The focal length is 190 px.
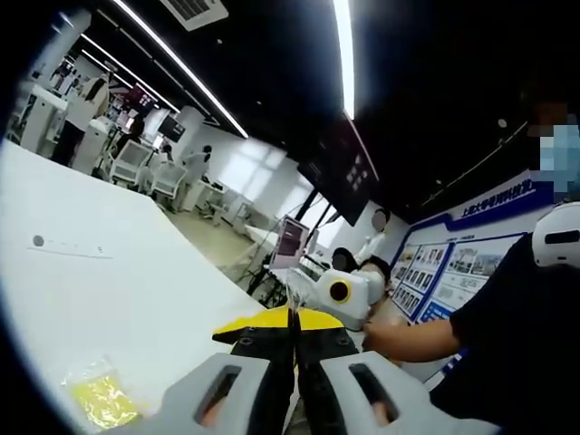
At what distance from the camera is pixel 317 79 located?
2.18 metres

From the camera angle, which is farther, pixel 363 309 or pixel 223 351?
pixel 223 351

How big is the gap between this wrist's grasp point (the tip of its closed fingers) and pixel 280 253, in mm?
735

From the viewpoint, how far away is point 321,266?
1.60m

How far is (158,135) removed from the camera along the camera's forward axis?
8.818 ft

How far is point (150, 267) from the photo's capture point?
1.436 feet

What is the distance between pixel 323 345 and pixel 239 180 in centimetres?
534.2

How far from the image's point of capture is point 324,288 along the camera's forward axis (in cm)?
21.3

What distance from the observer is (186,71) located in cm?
264.1

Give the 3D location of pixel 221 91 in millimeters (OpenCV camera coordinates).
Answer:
(-1684, -2966, 3542)

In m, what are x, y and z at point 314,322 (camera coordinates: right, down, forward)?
(0.010, 0.052, 0.086)

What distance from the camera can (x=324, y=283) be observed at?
0.21 meters

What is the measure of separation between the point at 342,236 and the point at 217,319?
14.162 feet

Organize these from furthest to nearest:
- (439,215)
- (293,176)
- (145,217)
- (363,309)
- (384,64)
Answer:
(293,176)
(439,215)
(384,64)
(145,217)
(363,309)

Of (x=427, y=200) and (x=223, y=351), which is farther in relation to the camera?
(x=427, y=200)

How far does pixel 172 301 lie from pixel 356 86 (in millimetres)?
2210

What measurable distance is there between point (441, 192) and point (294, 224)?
2910mm

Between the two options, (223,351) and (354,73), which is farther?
(354,73)

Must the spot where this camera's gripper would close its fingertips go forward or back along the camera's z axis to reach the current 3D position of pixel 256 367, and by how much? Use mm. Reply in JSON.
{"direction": "back", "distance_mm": 74}

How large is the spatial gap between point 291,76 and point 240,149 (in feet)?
10.96

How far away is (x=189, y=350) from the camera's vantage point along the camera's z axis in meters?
0.28

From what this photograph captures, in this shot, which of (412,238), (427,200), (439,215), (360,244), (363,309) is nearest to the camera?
(363,309)

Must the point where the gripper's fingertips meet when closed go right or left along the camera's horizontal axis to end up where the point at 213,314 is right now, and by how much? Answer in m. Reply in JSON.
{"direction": "left", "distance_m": 0.222}

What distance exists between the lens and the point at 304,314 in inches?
3.72

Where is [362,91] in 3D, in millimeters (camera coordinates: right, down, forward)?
(847, -1541, 1869)

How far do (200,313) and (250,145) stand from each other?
5544 mm

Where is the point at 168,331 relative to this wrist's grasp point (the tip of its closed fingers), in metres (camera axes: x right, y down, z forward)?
(-0.264, 0.190, 0.166)
